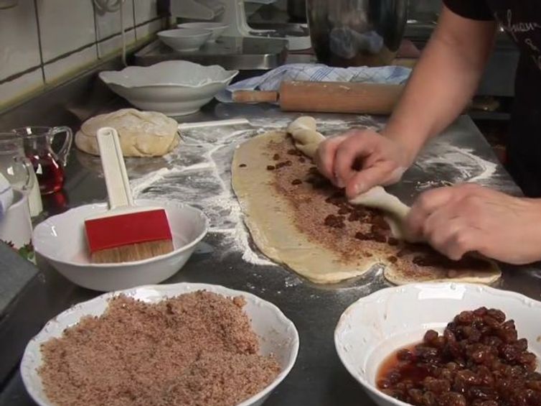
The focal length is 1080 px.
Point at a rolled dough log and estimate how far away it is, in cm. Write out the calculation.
Location: (366, 198)
Edge pixels: (291, 123), (421, 241)
Span in the image = sqrt((421 - 291)^2 + (241 - 123)^2) = 176 px
Real span ≈ 24.8 cm
Depth = focal length * real span / span in the image = 1080 * 24.8 / 176 = 152.2 cm
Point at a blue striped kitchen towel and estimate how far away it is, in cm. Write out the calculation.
Location: (316, 76)
Edge pixels: (216, 95), (409, 70)
Span in the image = sqrt((409 - 216)^2 + (95 - 70)^2) = 195 px
Real span ≈ 38.1 cm
Depth = focal length * real span / span in the image = 1080 * 38.1 / 195 = 211.0 cm
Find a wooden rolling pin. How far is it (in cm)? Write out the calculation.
Location: (327, 98)
Edge pixels: (232, 96), (399, 98)
Span in the image = sqrt((399 - 232)^2 + (98 - 96)^2) = 167 px
Real span ≈ 30.6 cm
Depth = focal length * real span / span in the image = 1080 * 30.6 / 167 = 197.9 cm
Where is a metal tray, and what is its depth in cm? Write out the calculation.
Location: (223, 54)
Edge pixels: (135, 55), (286, 52)
Span in the image = sqrt((286 - 135)^2 + (55 - 52)^2) = 151 px
Real span ≈ 31.0 cm
Depth = focal length * real span / span in the image = 1080 * 31.0 / 151 = 221.7 cm
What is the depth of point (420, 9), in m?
2.93
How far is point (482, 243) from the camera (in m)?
1.32
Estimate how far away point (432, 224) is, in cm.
134.8
